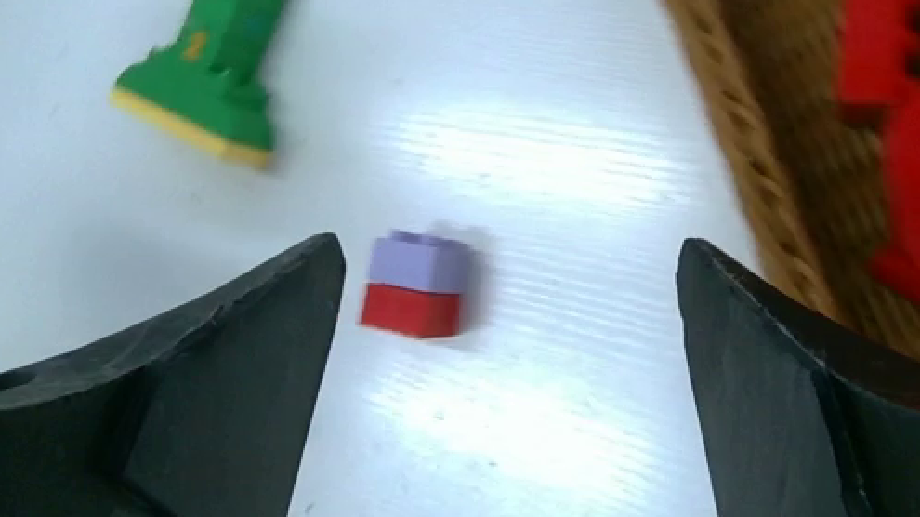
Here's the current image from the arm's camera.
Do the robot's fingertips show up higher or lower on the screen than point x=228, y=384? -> Higher.
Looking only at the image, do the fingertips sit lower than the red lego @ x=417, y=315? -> No.
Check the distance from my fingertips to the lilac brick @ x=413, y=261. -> 167mm.
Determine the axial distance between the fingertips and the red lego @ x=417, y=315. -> 64mm.
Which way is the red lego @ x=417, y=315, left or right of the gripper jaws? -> Left.
